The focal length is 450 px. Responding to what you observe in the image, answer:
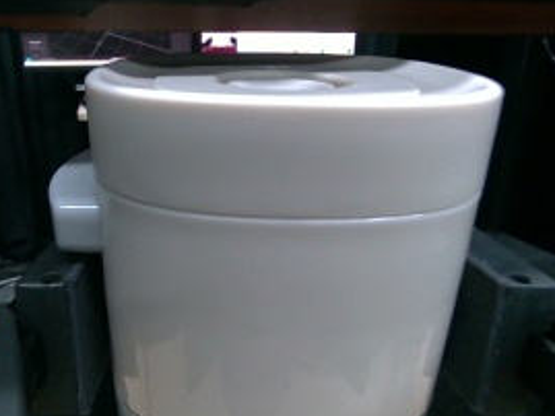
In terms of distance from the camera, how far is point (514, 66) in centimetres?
119.4

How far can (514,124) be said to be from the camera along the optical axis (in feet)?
4.004

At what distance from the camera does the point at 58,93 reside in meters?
1.667

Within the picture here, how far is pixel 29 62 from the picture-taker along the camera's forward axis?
1519 millimetres

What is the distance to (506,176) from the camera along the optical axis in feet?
4.142

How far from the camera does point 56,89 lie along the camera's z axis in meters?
1.658

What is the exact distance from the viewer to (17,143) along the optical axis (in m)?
1.681

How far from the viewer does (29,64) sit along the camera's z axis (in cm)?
152.0
